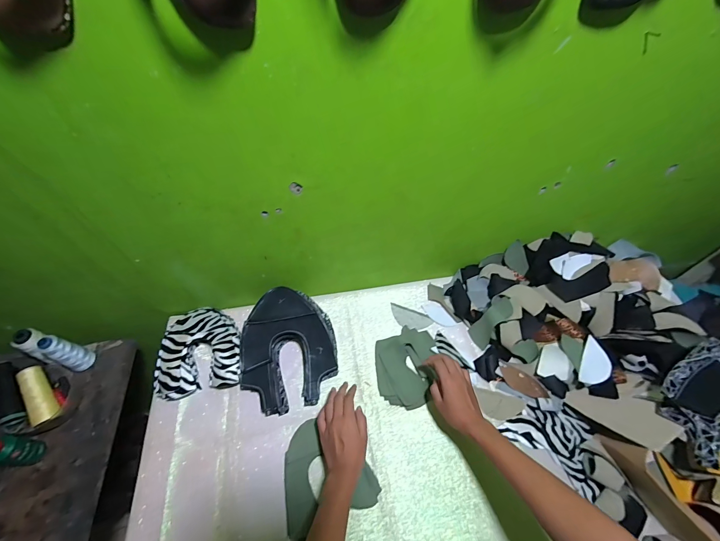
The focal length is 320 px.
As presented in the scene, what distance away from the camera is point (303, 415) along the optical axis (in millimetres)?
639

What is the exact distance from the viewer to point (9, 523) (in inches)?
21.24

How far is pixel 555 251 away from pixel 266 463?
75.0 cm

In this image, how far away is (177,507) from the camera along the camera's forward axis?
1.794ft

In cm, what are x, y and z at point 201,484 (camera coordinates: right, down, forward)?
(-28.5, 38.4, 56.8)

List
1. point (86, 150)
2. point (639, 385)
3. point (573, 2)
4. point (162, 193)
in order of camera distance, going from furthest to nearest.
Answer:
1. point (639, 385)
2. point (162, 193)
3. point (86, 150)
4. point (573, 2)

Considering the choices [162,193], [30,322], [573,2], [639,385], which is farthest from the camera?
[30,322]

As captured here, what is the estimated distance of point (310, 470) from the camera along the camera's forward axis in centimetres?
58.3

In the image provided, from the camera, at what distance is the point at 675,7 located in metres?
0.378

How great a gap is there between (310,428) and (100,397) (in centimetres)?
47.2

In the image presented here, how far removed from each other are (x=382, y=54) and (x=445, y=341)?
0.560 m

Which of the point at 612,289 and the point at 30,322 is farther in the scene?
the point at 30,322

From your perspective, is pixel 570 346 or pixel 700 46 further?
pixel 570 346

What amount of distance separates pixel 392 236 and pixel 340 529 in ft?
1.613

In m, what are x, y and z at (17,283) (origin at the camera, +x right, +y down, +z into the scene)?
(-0.696, 0.027, 0.642)

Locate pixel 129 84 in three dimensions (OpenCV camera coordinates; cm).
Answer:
(-26.2, -21.2, 36.0)

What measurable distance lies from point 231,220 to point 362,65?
329 mm

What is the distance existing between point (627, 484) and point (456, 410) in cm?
32.8

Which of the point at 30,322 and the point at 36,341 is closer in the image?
the point at 36,341

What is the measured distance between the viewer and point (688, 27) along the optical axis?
398 millimetres

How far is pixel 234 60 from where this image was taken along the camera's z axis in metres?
0.352

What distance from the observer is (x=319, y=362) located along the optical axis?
2.150ft

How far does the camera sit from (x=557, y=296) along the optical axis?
694 millimetres
